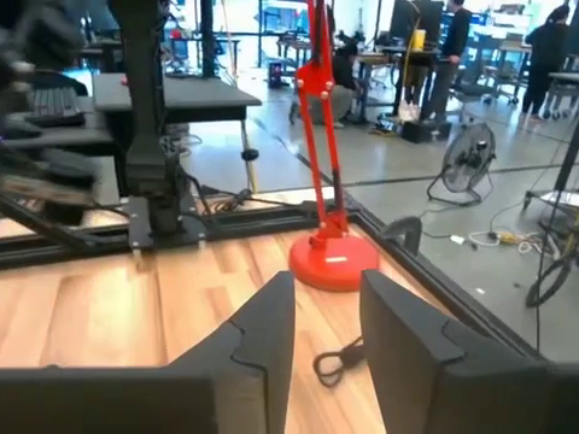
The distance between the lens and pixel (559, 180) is 2.94 metres.
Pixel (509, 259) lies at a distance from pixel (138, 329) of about 2.38 metres.
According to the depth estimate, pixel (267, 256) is 0.67 metres from the camera.
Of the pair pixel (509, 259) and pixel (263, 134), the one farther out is pixel (263, 134).
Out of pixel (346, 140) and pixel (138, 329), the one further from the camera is pixel (346, 140).
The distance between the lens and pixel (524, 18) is 4.46 metres.
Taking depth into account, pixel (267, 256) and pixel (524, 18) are 5.24 metres apart.
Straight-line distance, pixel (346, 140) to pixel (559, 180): 2.26 metres.
